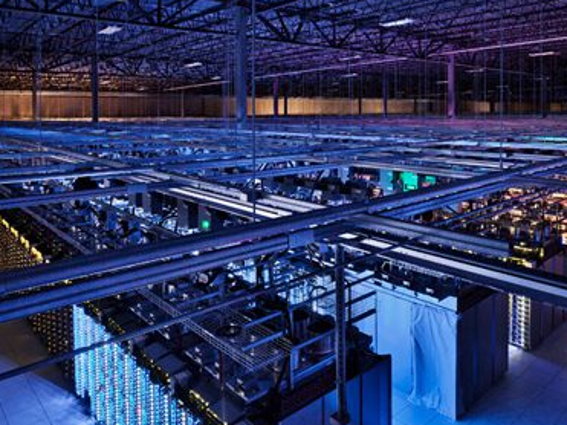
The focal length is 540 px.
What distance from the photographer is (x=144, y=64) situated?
92.0ft

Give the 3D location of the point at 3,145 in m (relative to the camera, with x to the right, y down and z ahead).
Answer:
(-3.11, -0.75, 6.63)

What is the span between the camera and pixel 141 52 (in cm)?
2383

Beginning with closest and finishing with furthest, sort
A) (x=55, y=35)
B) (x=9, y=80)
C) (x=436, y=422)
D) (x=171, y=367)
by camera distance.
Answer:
(x=171, y=367) → (x=436, y=422) → (x=55, y=35) → (x=9, y=80)

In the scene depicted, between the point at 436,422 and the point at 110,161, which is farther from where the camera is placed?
the point at 436,422

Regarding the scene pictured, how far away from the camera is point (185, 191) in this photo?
3.61 m

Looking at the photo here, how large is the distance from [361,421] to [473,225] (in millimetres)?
4271

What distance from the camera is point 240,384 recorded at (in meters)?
4.04

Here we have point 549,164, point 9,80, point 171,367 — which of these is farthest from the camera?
point 9,80

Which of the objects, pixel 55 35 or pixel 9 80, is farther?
pixel 9 80

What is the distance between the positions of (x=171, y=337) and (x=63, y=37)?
17252 mm

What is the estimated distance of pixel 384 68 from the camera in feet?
83.1

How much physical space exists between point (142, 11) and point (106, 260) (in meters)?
11.7

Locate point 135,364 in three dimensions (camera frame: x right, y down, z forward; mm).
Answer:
(-1302, 1366, 5092)

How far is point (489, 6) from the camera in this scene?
537 inches

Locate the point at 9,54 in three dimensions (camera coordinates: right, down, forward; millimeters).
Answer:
(-10144, -5971, 22080)

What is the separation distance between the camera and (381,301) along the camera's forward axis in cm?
737

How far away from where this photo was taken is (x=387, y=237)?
7.71 feet

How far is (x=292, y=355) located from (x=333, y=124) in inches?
415

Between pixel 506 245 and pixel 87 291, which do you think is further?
pixel 506 245

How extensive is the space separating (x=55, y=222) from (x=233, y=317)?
4575 mm

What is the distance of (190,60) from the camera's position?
24895 millimetres

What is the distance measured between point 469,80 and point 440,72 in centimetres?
687
